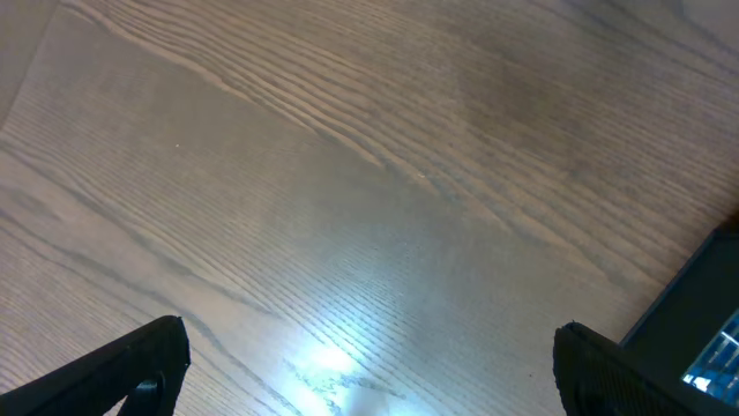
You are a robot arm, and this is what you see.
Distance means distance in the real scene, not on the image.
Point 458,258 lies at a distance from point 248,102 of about 10.6 in.
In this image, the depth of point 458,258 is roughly 13.7 in.
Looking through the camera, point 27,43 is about 18.0 in away.
